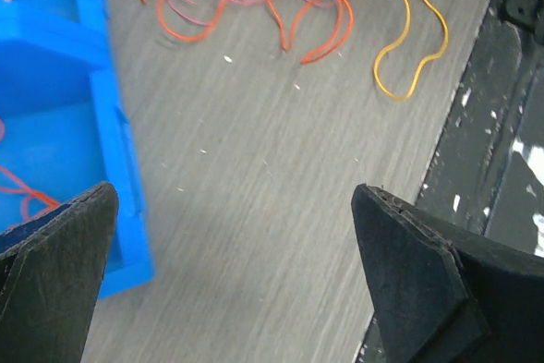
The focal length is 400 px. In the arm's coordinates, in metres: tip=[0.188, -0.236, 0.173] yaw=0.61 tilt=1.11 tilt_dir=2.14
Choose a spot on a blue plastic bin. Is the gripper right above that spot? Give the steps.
Blue plastic bin: at (21, 66)
Where the gripper would land: (224, 215)
Error right in the picture ≈ -0.124 m
Error up in the picture ≈ 0.082 m
Picture right, in the arm's axes = (cos(yaw), sin(yaw)) = (cos(0.61), sin(0.61)) = (0.820, 0.573)
Picture up, in the arm's axes = (-sin(yaw), cos(yaw)) = (-0.573, 0.820)
Move = error right × picture right + error up × picture up = -0.124 × (0.820, 0.573) + 0.082 × (-0.573, 0.820) = (-0.149, -0.004) m
New position = tip + move = (0.188, -0.236) + (-0.149, -0.004) = (0.039, -0.240) m
Distance to move = √((-0.149)² + (-0.004)²) = 0.149 m
Lined up (within 0.02 m)? 0.149 ≥ 0.02, so no
